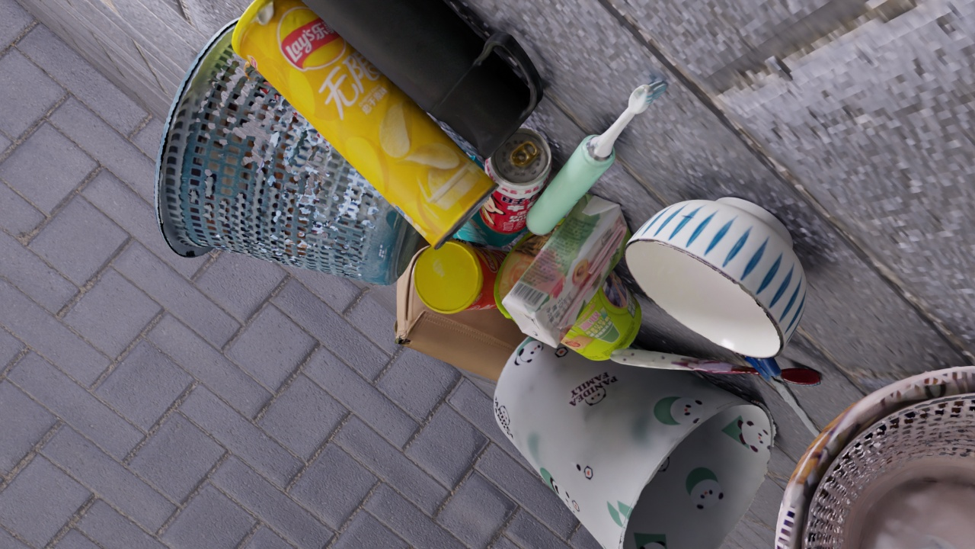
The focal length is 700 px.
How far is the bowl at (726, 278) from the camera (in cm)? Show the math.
Endpoints: (631, 275), (805, 276)
Real span: about 11.3 cm
Span in the image = sqrt((805 - 631)^2 + (276 - 275)^2) = 174 px
Depth = focal length * real span / span in the image = 700 * 11.3 / 174 = 45.5 cm
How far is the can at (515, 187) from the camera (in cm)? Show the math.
Endpoints: (535, 131), (489, 228)
Real span: about 9.4 cm
Span in the image = sqrt((535 - 489)^2 + (228 - 131)^2) = 107 px
Depth = focal length * real span / span in the image = 700 * 9.4 / 107 = 61.5 cm
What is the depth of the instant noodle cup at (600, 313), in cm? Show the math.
Endpoints: (494, 299), (637, 300)
Real span: about 14.1 cm
Span in the image = sqrt((637 - 494)^2 + (300 - 299)^2) = 143 px
Depth = focal length * real span / span in the image = 700 * 14.1 / 143 = 69.0 cm
